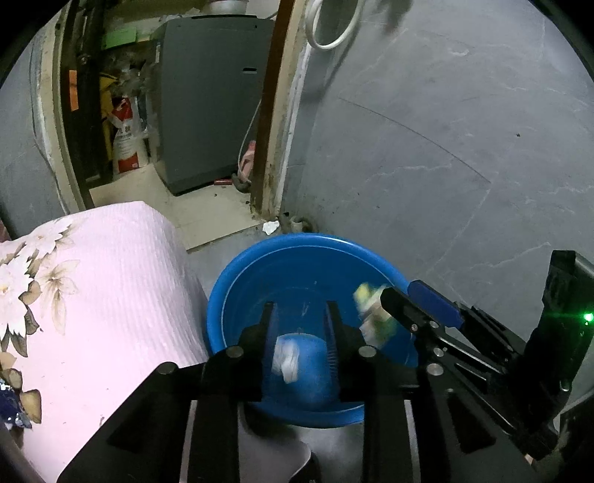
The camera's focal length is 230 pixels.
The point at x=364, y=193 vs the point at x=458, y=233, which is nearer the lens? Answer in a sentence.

Between the point at x=364, y=193 and the point at x=458, y=233, the lens is nearest to the point at x=458, y=233.

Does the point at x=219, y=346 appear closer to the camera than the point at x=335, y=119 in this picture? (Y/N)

Y

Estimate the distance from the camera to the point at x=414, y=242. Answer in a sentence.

The point at x=414, y=242 sits 60 centimetres from the camera.

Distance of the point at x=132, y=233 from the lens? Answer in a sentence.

As far as I can tell, the point at x=132, y=233 is 18 centimetres from the camera.

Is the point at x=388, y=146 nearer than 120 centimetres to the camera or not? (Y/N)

Y

